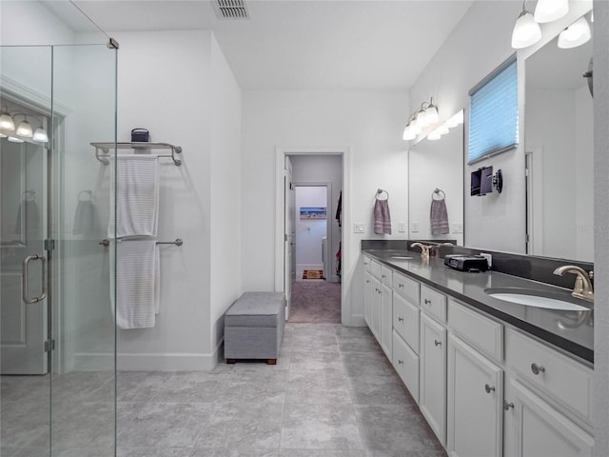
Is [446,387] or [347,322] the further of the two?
[347,322]

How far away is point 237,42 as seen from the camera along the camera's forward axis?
2.46m

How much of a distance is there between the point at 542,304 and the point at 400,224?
2092 mm

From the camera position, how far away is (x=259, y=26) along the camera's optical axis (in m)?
2.26

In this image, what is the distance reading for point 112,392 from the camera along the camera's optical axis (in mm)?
1505

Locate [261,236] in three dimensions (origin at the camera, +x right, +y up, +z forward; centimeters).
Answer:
(-48, -9, 330)

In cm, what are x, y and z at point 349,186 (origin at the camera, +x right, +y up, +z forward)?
(50, 47, 329)

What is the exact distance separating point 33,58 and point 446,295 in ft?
6.68

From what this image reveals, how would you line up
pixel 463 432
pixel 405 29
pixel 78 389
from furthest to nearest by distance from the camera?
pixel 405 29 → pixel 78 389 → pixel 463 432

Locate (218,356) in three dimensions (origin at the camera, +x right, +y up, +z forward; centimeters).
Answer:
(-71, -105, 245)

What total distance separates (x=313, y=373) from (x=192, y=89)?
7.72 feet

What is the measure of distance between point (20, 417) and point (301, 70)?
10.1 feet

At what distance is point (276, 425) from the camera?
1.65 metres

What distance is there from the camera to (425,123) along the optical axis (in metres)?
2.68

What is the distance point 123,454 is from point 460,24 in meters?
3.43

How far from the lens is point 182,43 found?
7.54 ft

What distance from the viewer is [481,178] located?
1.95 meters

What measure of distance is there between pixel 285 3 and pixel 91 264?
2.02 metres

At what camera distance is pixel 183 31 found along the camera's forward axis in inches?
90.3

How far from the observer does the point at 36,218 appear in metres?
1.26

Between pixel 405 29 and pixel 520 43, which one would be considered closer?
pixel 520 43

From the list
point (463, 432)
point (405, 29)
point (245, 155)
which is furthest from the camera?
point (245, 155)

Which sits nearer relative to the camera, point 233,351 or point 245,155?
point 233,351
